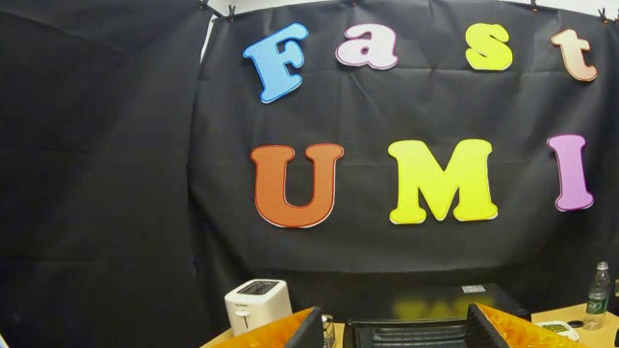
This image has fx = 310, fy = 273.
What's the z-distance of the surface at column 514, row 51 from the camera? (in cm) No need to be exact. 90 cm or so.
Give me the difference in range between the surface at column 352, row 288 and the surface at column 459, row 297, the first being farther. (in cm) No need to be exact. Depth difference is 33 cm.
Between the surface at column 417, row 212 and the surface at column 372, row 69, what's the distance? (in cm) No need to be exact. Roughly 58 cm in a straight line.
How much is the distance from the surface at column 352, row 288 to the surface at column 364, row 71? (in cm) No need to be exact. Close to 82 cm.
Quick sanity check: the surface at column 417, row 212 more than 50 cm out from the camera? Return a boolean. true
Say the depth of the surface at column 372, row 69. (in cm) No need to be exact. I'd estimate 101 cm.
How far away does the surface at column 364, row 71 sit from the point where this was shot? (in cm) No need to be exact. The surface at column 364, row 71 sits about 102 cm away.
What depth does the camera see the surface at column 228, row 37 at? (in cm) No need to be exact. The camera is 117 cm from the surface at column 228, row 37.
